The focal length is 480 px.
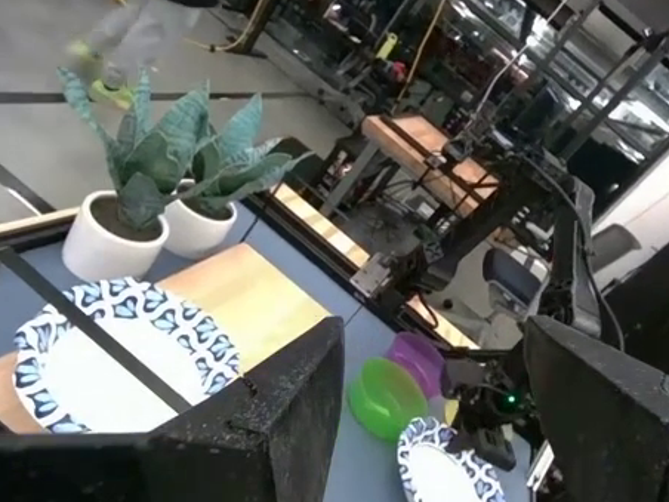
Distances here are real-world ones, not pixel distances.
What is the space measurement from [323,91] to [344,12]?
0.700m

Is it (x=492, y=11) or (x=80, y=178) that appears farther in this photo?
(x=492, y=11)

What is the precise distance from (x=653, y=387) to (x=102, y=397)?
0.410 metres

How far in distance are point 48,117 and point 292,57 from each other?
2506 millimetres

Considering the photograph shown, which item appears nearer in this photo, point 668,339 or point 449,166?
point 668,339

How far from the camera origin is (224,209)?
0.734 meters

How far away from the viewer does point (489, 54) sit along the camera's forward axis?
14.101 ft

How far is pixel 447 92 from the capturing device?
4349 millimetres

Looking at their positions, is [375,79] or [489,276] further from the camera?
[375,79]

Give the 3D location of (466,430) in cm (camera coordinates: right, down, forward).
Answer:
(18.1, 24.4, 63.2)

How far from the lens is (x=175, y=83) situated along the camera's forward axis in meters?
3.174

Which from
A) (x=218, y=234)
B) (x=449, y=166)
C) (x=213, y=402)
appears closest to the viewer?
(x=213, y=402)

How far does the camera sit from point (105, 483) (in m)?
0.038

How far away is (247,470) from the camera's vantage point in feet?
0.176

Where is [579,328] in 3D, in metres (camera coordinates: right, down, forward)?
(0.301, 0.095, 0.555)

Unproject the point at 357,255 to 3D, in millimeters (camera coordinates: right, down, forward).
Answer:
(51, 9, 1017)

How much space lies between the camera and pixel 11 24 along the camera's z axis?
2.694m

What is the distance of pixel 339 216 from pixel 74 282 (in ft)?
6.566

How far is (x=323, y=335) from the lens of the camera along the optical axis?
95 mm

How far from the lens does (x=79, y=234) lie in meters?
0.569

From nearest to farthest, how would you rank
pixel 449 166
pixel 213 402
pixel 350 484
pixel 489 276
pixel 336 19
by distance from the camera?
pixel 213 402 → pixel 350 484 → pixel 449 166 → pixel 489 276 → pixel 336 19

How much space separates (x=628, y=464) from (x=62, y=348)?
442 millimetres

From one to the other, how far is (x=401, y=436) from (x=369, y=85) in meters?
4.195
